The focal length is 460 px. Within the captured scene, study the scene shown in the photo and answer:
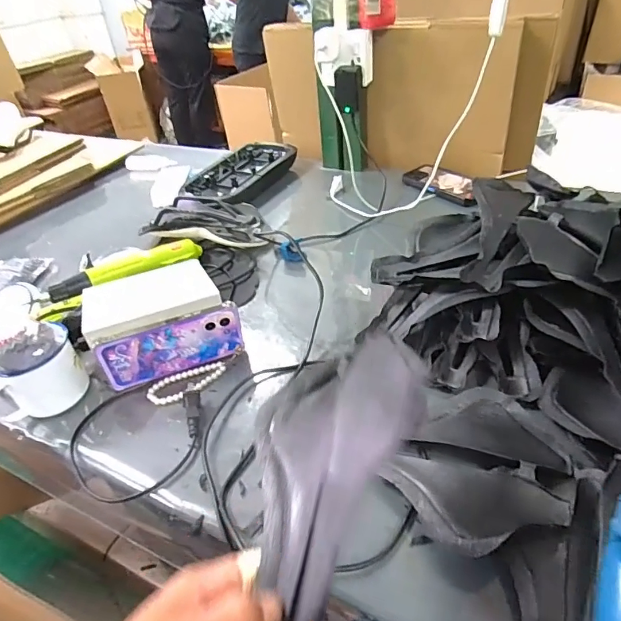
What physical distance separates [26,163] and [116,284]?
69.2 centimetres

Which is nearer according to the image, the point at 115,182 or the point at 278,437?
the point at 278,437

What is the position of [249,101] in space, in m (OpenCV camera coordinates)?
(-0.268, -0.913, 2.013)

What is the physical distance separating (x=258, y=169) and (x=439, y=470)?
75.7 centimetres

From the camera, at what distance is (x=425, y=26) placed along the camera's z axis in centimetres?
81.2

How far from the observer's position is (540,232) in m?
0.521

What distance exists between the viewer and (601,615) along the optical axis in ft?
0.822

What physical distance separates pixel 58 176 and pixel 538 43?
100.1 centimetres

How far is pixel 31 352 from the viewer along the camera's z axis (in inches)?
19.47

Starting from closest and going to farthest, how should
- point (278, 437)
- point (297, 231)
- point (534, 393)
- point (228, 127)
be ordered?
point (278, 437)
point (534, 393)
point (297, 231)
point (228, 127)

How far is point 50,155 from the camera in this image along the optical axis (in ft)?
3.602

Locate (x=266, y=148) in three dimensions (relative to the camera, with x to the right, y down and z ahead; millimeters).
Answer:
(-101, -374, 1062)

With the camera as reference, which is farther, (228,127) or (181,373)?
(228,127)

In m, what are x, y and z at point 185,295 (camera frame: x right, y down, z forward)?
(-0.147, -0.017, 0.543)

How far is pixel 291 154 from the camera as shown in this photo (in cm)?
102.8

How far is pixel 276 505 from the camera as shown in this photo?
281 mm

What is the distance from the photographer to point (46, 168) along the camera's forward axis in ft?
3.442

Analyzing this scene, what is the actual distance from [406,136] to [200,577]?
92.2 centimetres

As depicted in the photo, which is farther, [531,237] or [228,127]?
[228,127]

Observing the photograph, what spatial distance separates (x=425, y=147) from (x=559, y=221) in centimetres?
52.4

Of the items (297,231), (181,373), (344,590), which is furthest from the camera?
(297,231)

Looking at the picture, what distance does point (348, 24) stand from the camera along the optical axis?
2.699 ft

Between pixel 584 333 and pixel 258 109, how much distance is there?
6.164 feet
